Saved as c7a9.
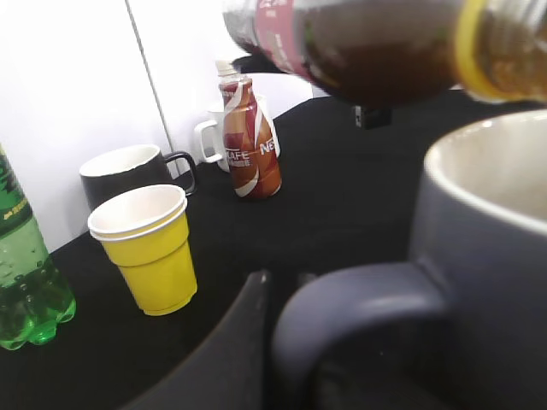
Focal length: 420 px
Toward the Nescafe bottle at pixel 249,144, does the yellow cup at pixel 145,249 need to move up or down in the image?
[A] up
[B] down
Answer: A
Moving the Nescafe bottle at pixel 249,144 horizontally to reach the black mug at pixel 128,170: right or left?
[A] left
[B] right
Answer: A
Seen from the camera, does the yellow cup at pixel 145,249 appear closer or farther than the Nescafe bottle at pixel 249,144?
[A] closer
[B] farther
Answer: A
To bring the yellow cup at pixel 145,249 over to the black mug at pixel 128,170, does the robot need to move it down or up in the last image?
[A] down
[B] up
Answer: B
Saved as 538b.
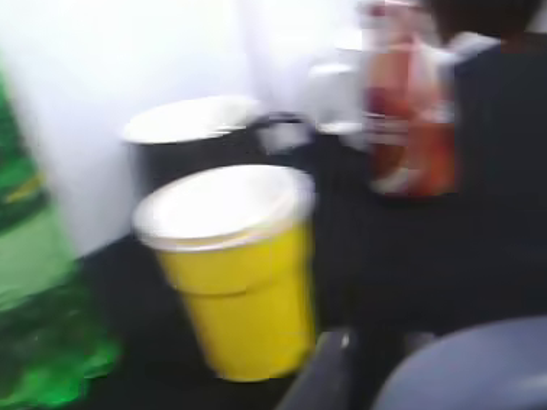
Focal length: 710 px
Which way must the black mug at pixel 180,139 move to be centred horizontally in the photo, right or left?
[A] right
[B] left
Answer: A
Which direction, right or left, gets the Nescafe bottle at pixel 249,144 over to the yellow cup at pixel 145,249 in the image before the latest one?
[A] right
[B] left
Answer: B
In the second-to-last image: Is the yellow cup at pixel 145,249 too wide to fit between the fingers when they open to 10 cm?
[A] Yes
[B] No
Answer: B
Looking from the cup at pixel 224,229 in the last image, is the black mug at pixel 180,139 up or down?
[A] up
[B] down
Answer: A
